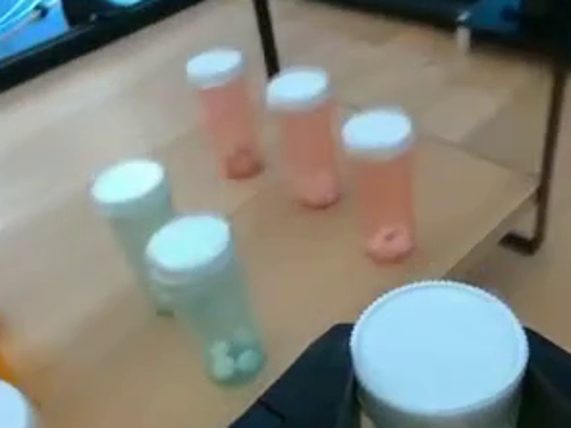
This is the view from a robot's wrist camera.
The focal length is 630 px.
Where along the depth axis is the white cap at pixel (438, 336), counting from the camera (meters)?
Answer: 0.093
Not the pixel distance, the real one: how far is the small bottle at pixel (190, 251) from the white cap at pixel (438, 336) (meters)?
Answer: 0.122
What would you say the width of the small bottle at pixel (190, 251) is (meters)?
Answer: 0.024
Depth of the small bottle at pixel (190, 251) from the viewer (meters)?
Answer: 0.194
